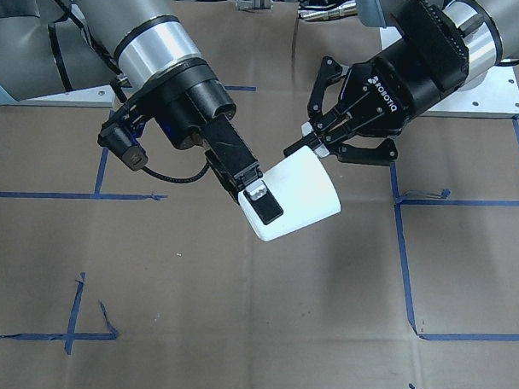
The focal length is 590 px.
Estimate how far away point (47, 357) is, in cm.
82.8
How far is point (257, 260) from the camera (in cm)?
91.2
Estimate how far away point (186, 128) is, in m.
0.57
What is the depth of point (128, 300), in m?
0.87
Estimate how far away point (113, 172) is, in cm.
98.6
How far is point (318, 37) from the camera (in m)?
1.14
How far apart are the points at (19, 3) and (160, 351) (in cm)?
46.5
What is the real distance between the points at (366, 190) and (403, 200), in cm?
6.3
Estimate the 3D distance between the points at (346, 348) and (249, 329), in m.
0.14
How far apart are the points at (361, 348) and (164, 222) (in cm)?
36.6
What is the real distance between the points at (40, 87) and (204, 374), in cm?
42.0
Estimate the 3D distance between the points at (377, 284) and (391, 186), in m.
0.19
